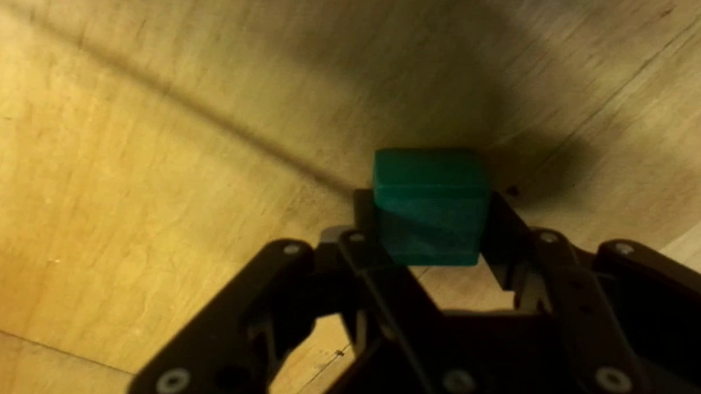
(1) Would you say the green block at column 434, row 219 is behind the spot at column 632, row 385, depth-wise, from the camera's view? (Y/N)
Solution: Y
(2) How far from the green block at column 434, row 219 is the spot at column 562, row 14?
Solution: 3.1 inches
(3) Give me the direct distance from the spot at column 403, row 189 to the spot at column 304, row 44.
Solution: 2.4 inches
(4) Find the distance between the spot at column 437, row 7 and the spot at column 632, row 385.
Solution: 4.7 inches
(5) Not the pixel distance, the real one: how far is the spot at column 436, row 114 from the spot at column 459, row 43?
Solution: 1.0 inches
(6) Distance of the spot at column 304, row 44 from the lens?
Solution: 5.8 inches
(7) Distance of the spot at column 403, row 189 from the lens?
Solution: 5.7 inches
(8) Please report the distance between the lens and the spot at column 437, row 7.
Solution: 5.5 inches
